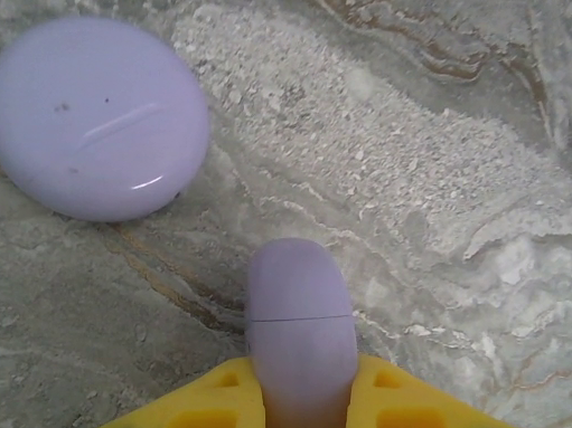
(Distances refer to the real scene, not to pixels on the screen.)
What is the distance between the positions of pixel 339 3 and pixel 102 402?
0.148 metres

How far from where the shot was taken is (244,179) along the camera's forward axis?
0.131m

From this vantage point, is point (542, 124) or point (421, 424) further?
point (542, 124)

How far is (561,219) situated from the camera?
0.187 m

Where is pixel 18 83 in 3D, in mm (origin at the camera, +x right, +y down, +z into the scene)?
(-57, -28, 95)

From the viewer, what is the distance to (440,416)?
66 millimetres

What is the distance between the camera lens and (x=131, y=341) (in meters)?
0.111

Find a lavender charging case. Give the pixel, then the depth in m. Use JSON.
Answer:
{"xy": [301, 330], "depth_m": 0.076}

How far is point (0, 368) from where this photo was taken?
0.099 metres

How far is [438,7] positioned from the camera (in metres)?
0.180

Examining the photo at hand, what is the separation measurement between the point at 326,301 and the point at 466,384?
99 mm

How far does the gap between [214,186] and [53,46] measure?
0.169 ft

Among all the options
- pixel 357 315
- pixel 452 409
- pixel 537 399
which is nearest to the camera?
pixel 452 409

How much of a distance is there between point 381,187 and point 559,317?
98mm

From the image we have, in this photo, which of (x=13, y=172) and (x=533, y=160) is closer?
(x=13, y=172)

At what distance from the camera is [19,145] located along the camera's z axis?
0.308ft

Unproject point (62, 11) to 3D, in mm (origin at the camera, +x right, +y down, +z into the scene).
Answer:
(-60, -54, 120)

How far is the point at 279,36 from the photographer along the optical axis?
0.479 feet
